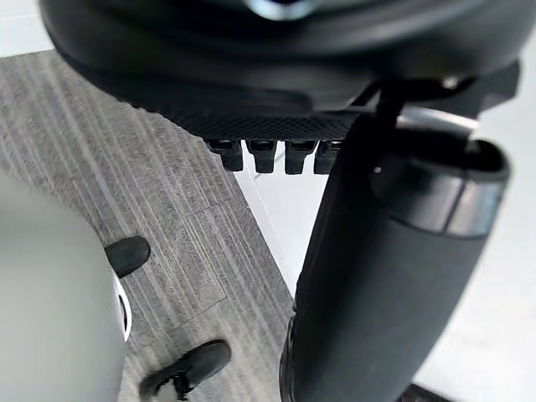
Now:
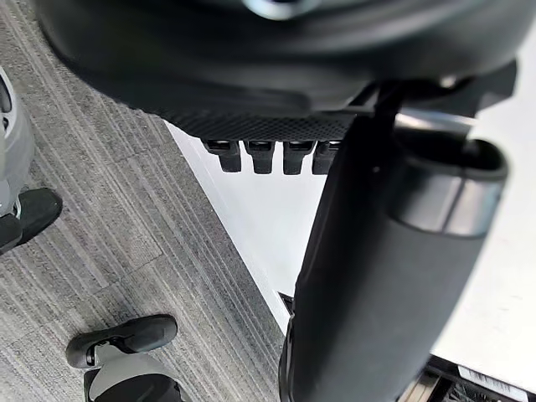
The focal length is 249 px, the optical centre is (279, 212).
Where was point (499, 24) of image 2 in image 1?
on the gripper
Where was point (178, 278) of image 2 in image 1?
[239, 321]
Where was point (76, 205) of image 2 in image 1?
[161, 251]
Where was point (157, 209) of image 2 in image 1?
[225, 255]
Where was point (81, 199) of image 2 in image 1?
[165, 246]
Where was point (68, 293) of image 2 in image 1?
[146, 331]
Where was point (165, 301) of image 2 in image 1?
[226, 343]
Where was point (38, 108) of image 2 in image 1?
[139, 170]
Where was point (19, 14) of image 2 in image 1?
hidden
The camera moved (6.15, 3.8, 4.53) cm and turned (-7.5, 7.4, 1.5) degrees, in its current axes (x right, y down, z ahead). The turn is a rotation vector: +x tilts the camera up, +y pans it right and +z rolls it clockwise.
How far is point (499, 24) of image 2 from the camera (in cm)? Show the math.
Match in image 1: it moves with the camera, so can't triangulate
Depth ≈ 4.1 cm
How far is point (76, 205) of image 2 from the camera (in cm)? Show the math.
Match in image 1: (161, 251)
Lens distortion: small
Corrected for the turn = (161, 251) rotated by (7.5, -7.4, -1.5) degrees = (121, 223)
Shift in x = 121 - 76 = 45 px
Pixels from centre = 121 - 279 = -158 px
Depth = (focal length · move right - pixels from centre · move ahead) / shift = (249 · 6.15 - (-158) · 4.53) / 45 = (1531.35 - (-715.74)) / 45 = 2247.09 / 45 = 49.9 cm
